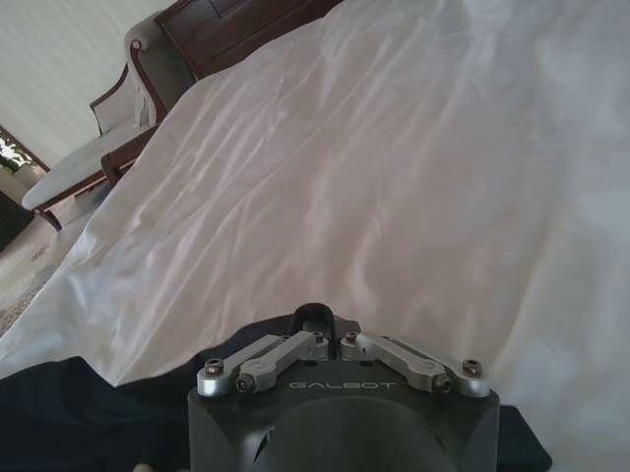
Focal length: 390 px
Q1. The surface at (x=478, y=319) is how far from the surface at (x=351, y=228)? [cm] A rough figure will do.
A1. Roughly 16 centimeters in a straight line.

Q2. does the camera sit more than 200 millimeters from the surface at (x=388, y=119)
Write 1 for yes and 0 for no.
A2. 1

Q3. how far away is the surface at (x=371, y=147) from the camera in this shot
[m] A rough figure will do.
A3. Maybe 0.48 meters.

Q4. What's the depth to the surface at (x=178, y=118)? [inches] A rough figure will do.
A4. Maybe 44 inches.

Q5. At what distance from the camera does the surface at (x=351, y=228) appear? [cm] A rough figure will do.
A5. It's roughly 40 centimeters from the lens.

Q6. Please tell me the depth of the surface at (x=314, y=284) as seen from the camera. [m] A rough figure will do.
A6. Maybe 0.37 meters.

